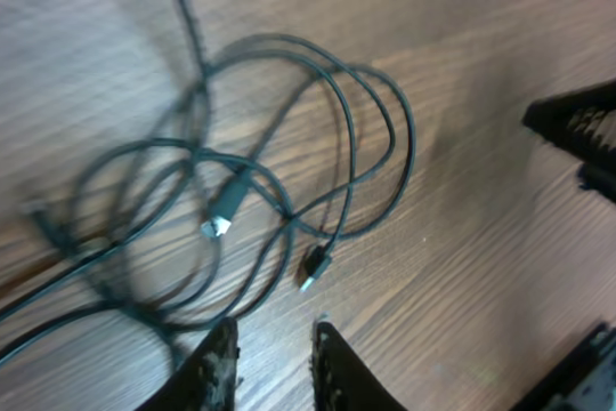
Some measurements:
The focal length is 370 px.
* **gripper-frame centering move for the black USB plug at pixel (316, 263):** Right: 2.4 cm and down: 6.9 cm.
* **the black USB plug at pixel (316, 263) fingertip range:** 15.2 cm.
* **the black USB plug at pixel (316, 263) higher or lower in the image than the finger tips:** Higher.
